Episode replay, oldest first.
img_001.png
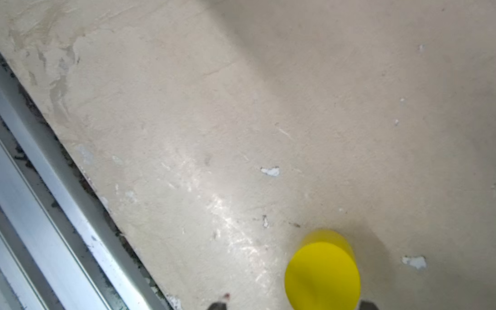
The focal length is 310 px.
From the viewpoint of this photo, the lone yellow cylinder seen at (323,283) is 4.7 in away.
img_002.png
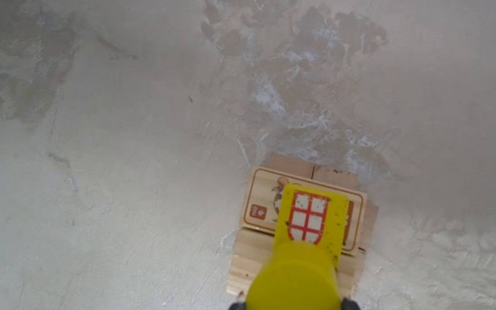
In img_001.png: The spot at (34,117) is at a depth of 8.0 in.
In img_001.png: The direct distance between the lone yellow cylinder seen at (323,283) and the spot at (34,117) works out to 7.4 in.
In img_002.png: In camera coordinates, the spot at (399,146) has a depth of 7.4 in.
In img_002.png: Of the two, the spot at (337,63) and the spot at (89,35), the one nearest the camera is the spot at (337,63).
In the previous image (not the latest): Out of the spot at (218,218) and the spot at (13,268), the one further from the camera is the spot at (13,268).
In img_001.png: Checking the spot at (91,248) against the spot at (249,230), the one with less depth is the spot at (249,230).
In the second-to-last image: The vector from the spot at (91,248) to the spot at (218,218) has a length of 3.0 in.
